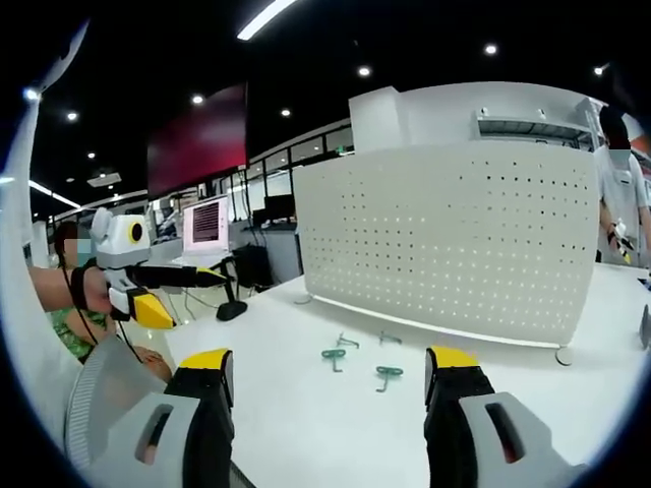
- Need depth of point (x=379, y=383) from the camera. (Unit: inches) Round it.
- 11 in or so.
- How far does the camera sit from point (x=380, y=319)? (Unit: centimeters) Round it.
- Estimated at 47 cm.
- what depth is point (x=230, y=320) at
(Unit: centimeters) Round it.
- About 52 cm from the camera.
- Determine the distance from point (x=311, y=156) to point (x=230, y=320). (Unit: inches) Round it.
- That's roughly 166 in.
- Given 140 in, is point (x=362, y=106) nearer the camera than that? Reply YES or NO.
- YES
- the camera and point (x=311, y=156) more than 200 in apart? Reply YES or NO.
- NO
